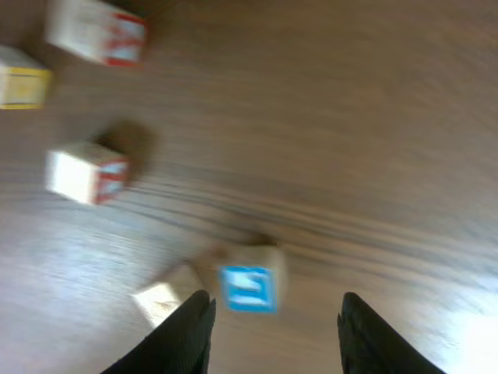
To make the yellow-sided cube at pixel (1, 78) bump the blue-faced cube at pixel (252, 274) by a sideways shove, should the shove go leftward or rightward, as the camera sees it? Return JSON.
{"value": "rightward"}
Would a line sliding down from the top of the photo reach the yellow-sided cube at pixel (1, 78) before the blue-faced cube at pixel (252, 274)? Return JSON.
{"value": "yes"}
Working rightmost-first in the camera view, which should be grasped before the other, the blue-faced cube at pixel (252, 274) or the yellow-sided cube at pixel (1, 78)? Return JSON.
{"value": "the blue-faced cube"}
